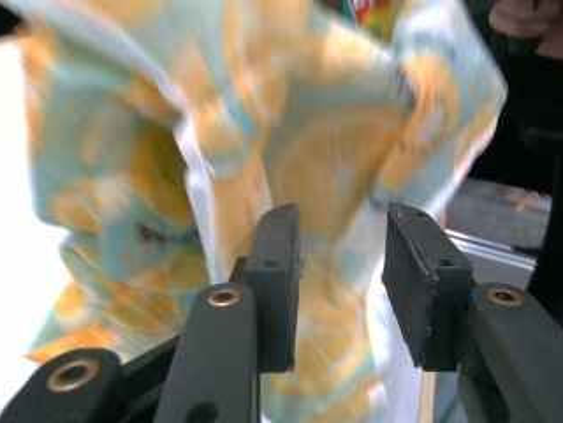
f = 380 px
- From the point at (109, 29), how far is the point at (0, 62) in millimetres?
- 452 mm
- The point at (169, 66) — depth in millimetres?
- 82 mm
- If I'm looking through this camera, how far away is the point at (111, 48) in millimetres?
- 84 mm
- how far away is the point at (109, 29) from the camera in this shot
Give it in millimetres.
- 81 mm
